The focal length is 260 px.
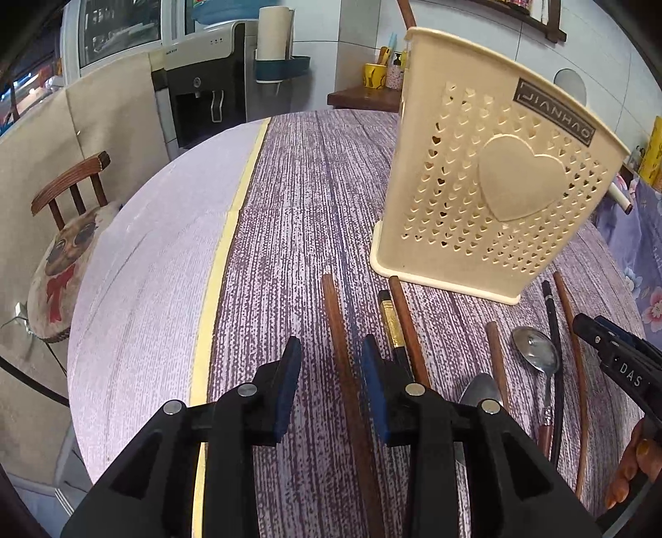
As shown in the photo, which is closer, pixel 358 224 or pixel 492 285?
pixel 492 285

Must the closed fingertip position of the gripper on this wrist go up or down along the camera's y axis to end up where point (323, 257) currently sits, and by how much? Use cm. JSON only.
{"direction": "up", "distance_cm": 4.9}

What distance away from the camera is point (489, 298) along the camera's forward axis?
16.8cm

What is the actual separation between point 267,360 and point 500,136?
166 mm

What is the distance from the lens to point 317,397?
124 millimetres

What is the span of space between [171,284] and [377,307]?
148 mm

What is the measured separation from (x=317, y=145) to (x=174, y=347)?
29.8 centimetres

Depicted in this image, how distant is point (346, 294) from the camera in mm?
166

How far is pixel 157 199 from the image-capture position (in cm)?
22.6

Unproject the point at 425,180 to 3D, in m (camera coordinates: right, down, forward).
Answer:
(0.048, -0.049, 0.116)

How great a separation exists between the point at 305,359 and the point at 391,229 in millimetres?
92

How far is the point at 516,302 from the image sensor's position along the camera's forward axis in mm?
166

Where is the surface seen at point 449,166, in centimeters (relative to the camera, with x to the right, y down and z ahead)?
(5.7, -5.4, 10.5)

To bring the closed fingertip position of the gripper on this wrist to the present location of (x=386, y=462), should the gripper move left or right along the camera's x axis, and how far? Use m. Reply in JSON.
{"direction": "right", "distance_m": 0.028}

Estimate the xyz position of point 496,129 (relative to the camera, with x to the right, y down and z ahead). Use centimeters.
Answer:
(7.4, -6.7, 8.2)

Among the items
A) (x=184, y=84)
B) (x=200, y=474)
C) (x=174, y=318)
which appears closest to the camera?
(x=200, y=474)

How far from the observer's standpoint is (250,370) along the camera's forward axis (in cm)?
13.0

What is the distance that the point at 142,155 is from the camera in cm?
58.5

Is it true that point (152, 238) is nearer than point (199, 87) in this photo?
Yes

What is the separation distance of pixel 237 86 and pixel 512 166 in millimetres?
686

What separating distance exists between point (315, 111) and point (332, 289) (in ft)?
1.43

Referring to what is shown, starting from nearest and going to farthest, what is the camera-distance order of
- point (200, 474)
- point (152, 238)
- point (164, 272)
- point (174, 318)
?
point (200, 474)
point (174, 318)
point (164, 272)
point (152, 238)

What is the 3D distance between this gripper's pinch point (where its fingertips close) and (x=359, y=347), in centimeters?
2.2

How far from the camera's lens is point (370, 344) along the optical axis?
106 mm

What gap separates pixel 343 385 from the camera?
5.06 inches

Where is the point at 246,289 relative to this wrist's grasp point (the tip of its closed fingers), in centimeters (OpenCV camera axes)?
(-5.7, -2.7, 3.3)

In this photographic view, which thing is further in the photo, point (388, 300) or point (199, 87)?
point (199, 87)
